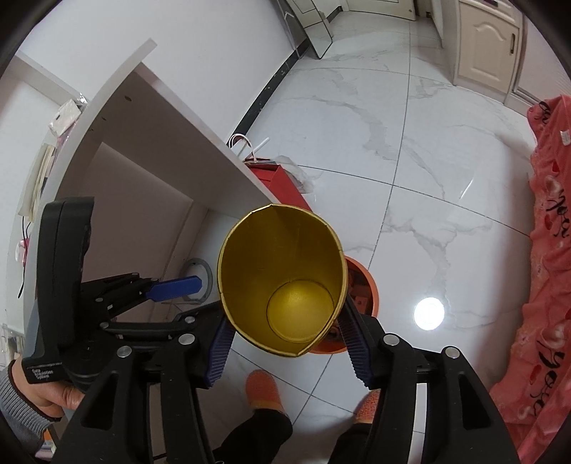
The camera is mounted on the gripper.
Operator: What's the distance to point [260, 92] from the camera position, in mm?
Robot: Approximately 1054 mm.
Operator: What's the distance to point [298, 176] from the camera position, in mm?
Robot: Approximately 689 mm.
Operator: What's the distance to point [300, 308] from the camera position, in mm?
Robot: Approximately 137 mm.
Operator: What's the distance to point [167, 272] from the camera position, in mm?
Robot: Approximately 898 mm.
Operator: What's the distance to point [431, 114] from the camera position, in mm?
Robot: Approximately 709 mm.
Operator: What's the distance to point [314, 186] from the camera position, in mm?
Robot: Approximately 826 mm.
